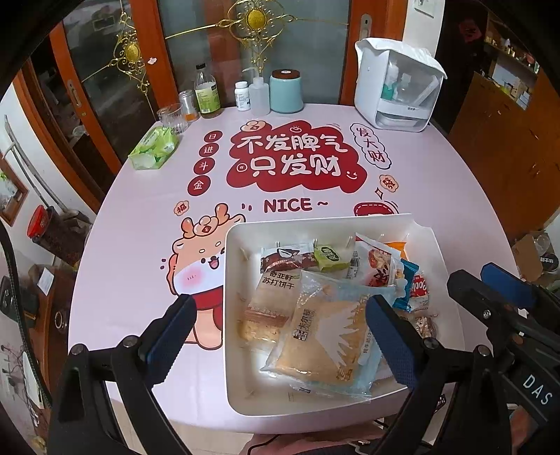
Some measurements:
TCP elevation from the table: 192 mm
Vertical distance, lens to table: 322 mm
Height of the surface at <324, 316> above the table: 74 mm
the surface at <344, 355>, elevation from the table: 83 mm
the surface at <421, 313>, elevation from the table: 31 mm
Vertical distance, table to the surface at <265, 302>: 49 mm
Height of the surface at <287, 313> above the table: 57 mm
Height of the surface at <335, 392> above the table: 77 mm
